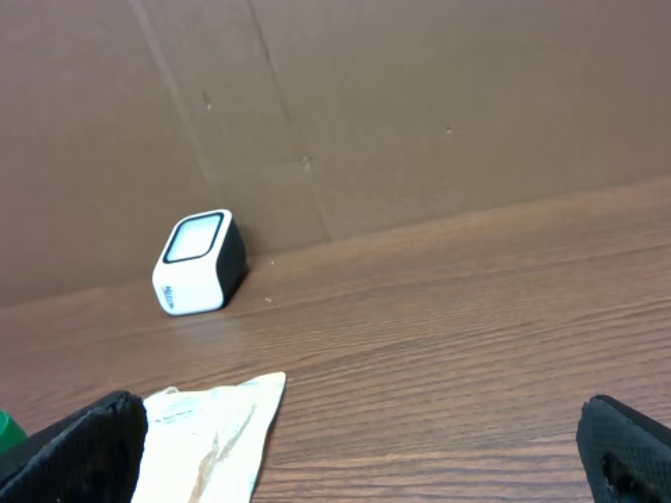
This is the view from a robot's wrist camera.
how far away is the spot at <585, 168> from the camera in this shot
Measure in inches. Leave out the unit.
21.7

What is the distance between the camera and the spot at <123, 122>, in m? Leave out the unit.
0.639

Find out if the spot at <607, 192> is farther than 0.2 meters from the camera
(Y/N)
Y

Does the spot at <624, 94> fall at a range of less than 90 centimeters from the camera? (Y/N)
Y

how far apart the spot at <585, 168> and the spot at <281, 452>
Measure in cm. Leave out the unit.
48.6

